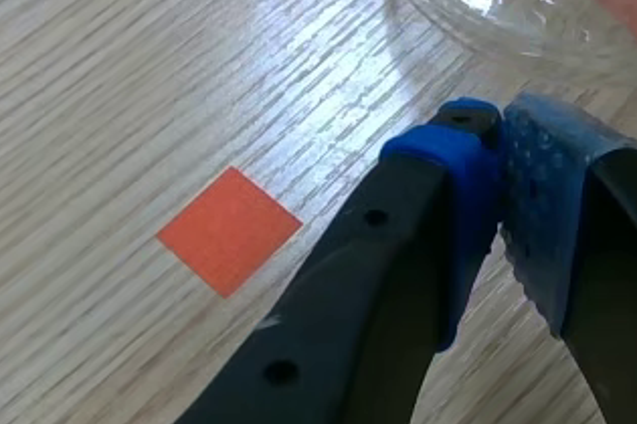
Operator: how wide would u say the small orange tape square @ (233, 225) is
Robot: About 1.9 cm
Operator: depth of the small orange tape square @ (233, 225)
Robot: About 15.3 cm
